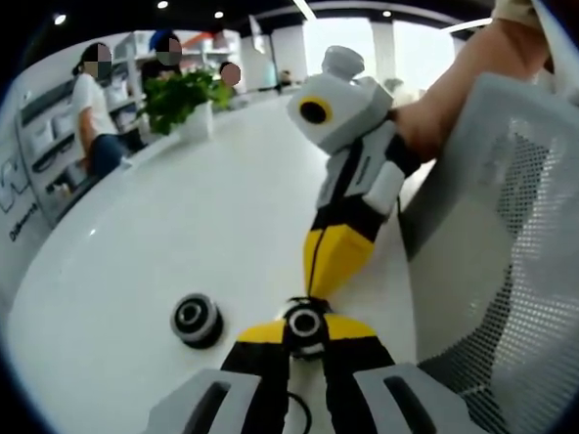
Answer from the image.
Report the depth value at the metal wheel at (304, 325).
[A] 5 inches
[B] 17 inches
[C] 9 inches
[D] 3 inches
[A] 5 inches
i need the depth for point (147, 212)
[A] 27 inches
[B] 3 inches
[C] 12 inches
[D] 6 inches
[C] 12 inches
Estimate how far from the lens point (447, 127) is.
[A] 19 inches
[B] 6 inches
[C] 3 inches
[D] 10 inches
[B] 6 inches
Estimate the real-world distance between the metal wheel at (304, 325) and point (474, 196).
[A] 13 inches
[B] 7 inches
[B] 7 inches
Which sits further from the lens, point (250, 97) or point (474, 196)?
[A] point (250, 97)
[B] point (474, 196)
[A] point (250, 97)
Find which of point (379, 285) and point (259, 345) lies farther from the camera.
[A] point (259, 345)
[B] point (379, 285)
[B] point (379, 285)
